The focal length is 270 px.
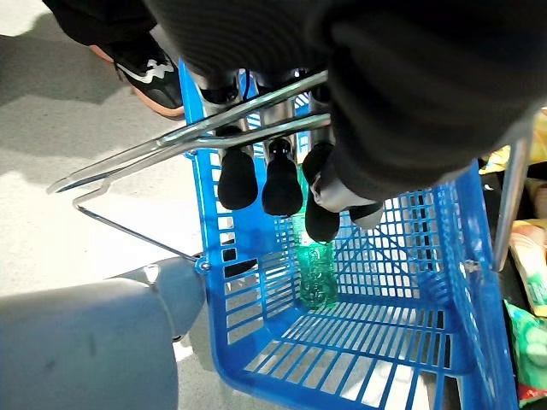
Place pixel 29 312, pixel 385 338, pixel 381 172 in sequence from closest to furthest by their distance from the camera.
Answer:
1. pixel 381 172
2. pixel 29 312
3. pixel 385 338

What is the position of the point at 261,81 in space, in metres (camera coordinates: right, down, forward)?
(-0.007, -0.052, 0.101)

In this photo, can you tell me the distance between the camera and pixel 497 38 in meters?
0.040

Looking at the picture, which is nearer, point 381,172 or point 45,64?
point 381,172

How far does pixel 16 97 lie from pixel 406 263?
89.9 centimetres

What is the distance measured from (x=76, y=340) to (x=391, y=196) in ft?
0.550

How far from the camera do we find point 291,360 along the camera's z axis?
33.3 cm

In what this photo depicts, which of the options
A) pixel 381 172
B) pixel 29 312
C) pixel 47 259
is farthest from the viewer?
pixel 47 259

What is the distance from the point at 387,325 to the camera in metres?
0.336

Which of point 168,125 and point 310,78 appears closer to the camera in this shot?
point 310,78

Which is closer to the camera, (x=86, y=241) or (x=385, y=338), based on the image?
(x=385, y=338)

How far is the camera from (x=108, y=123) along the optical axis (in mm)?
665

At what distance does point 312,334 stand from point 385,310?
0.111 metres

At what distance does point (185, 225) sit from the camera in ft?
2.223

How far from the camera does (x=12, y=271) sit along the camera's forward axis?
0.589m

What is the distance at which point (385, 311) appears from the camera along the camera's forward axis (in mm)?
375

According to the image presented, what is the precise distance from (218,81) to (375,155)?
0.064m

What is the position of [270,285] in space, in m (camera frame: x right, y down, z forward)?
(-0.013, 0.094, 0.383)

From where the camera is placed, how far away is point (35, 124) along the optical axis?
2.043ft

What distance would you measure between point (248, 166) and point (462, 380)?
0.265 meters

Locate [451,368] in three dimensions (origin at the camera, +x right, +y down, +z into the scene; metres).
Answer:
(0.161, 0.139, 0.250)

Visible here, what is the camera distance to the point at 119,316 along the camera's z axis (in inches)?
6.39

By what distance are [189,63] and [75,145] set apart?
0.735 m
